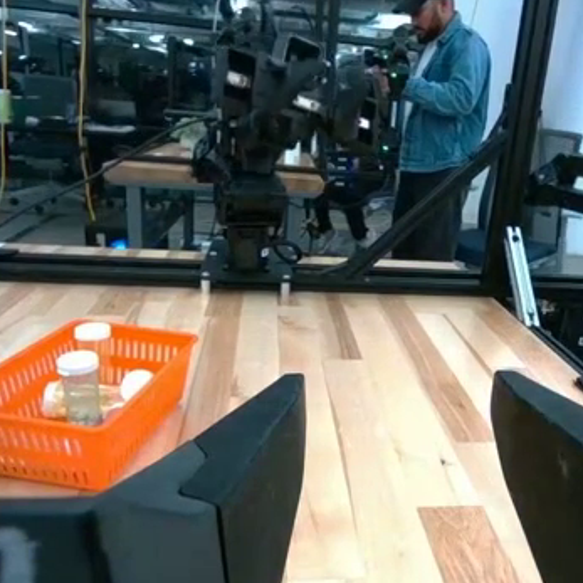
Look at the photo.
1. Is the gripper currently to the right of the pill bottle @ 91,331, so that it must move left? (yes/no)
yes
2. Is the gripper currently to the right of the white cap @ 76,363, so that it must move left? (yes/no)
yes
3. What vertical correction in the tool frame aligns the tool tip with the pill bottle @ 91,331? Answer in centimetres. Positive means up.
-10.6
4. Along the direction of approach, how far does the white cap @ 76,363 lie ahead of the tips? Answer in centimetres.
23.6
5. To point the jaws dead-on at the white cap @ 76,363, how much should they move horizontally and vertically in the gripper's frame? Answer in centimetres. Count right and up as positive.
-20.2, -10.9
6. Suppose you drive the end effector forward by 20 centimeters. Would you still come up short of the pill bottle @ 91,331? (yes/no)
yes
